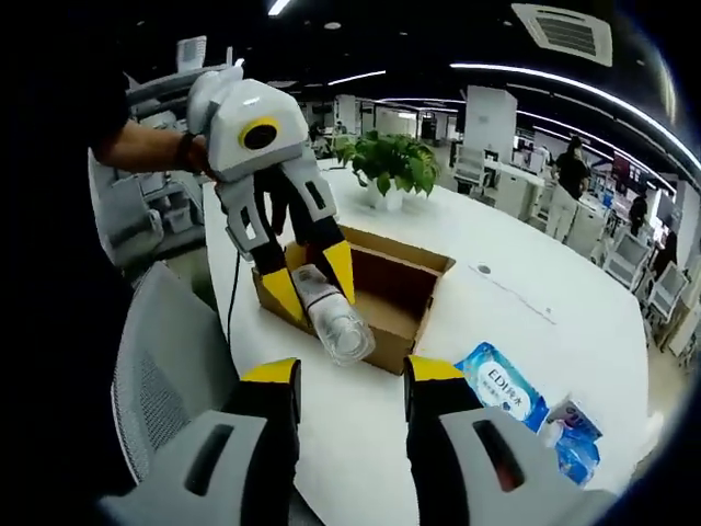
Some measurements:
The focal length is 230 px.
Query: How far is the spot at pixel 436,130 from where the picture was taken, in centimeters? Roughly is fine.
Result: About 512 centimeters from the camera.
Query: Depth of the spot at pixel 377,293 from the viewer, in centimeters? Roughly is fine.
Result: Maybe 46 centimeters.
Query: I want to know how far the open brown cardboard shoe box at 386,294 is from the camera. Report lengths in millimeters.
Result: 453 millimeters or so.
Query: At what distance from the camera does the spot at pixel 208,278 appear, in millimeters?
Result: It's about 1706 millimeters away.
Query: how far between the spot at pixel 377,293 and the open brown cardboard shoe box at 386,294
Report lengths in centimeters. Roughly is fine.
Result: About 2 centimeters apart.
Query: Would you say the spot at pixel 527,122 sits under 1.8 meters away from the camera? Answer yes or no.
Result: no
